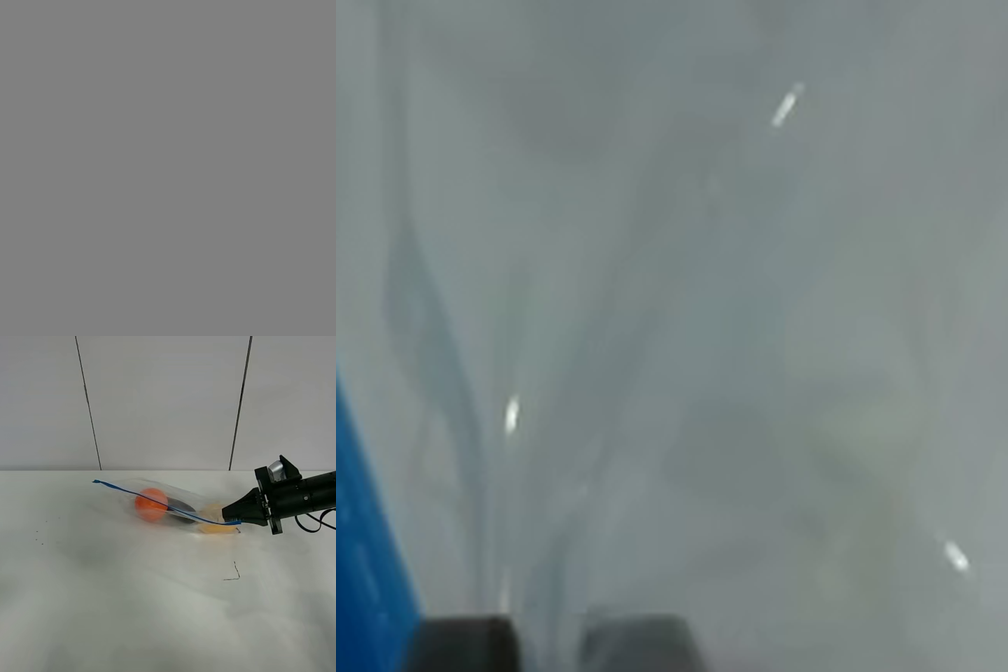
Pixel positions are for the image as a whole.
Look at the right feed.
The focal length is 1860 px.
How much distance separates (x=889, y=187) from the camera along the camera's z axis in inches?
12.30

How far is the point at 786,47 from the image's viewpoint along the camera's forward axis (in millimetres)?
333

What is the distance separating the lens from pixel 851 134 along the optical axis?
1.046 feet

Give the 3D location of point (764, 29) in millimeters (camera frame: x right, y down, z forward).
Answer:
(17, -55, 337)

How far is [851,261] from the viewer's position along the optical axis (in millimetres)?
315

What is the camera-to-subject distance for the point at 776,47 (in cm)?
33.4

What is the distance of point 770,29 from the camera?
33.5cm

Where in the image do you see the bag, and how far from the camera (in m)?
[891, 209], 0.311 m

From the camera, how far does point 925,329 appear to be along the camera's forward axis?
0.304m

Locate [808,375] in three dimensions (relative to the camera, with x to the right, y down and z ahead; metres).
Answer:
(0.023, 0.007, 0.315)

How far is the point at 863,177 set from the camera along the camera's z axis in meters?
0.316
